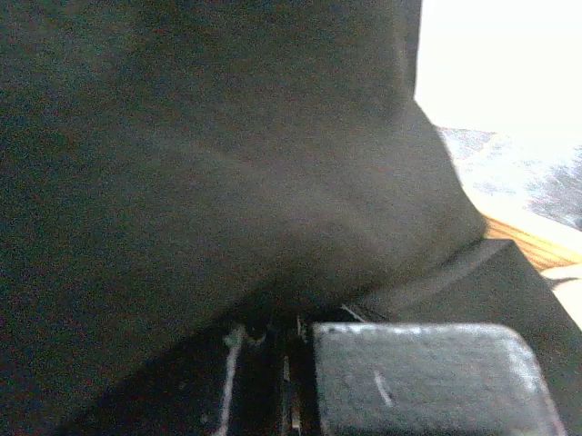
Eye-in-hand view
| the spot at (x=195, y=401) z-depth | 3.0 cm |
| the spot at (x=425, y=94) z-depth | 35.4 cm |
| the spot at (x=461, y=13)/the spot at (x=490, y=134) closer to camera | the spot at (x=461, y=13) |
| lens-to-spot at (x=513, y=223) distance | 23.7 cm |
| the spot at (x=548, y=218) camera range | 28.9 cm |
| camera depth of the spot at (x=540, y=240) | 23.0 cm |
